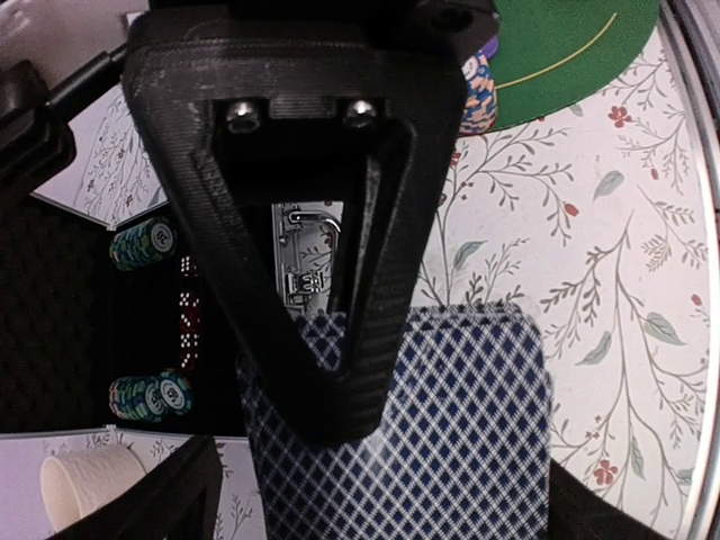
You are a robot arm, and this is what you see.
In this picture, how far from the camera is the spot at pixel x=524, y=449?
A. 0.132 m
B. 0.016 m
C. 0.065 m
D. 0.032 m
C
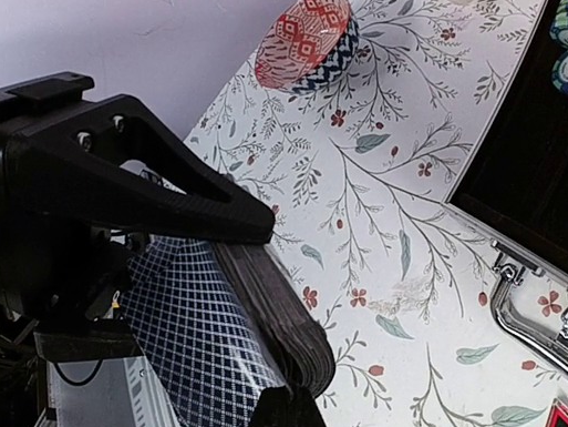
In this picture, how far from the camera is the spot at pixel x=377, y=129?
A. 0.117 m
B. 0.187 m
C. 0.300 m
C
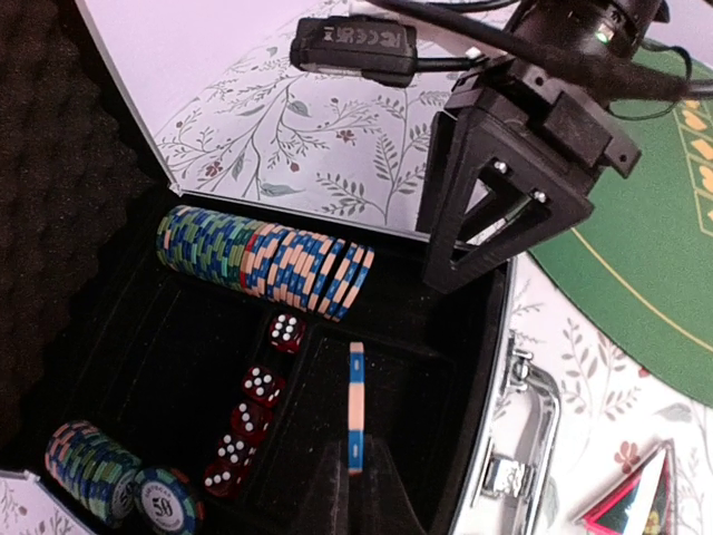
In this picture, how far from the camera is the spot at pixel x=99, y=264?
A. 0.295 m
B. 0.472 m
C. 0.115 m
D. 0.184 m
D
